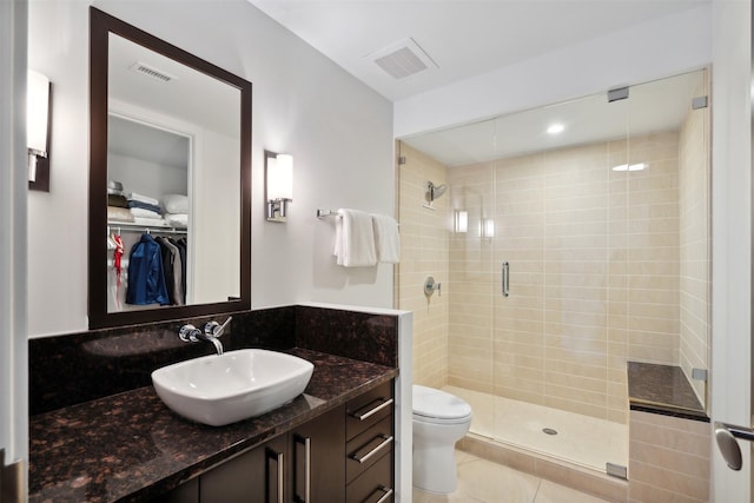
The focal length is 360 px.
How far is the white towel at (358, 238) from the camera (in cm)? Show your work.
Edges: (355, 210), (355, 267)
Real size ~ 34.2 cm
Size in the image = 267 - 210 = 57 px
Distance from the camera = focal length * real size / size in the image = 360 * 34.2 / 57 = 216.0 cm
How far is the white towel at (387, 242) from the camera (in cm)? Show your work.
Edges: (384, 214), (390, 263)
Real size ~ 32.7 cm
Size in the image = sqrt((390 - 384)**2 + (263 - 214)**2) = 49 px
Distance from the camera = focal length * real size / size in the image = 360 * 32.7 / 49 = 240.2 cm
